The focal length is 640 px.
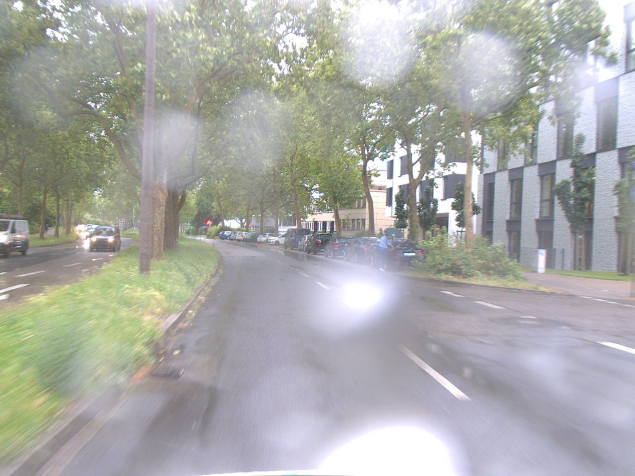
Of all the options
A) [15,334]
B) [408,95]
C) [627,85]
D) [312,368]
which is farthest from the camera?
[627,85]

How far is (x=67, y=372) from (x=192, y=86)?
52.2ft

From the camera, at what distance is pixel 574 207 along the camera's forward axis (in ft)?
107

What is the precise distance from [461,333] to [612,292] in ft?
35.9

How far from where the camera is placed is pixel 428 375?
7217mm

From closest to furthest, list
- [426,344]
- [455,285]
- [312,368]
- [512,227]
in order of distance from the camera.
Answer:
1. [312,368]
2. [426,344]
3. [455,285]
4. [512,227]

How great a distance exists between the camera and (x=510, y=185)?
47129 millimetres

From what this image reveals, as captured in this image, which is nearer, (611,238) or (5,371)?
(5,371)

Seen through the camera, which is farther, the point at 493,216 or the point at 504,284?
the point at 493,216

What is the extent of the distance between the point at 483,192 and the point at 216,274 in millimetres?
32607

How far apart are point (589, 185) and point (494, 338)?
24783 millimetres

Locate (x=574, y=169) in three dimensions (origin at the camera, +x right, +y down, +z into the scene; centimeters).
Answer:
(1281, -323, 3224)

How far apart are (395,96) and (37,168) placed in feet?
125

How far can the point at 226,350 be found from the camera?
8.48 meters

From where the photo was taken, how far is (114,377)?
6050 millimetres

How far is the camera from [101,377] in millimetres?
5939

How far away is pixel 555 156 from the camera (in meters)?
41.4

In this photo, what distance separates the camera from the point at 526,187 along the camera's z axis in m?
44.4

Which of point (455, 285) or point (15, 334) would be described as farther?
point (455, 285)

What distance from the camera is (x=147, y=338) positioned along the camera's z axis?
7.67m

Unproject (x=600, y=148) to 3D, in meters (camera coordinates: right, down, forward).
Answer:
(15.95, -4.78, 36.58)

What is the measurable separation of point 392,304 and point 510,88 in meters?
15.7

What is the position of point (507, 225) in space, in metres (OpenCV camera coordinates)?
(13.82, -0.89, 47.08)
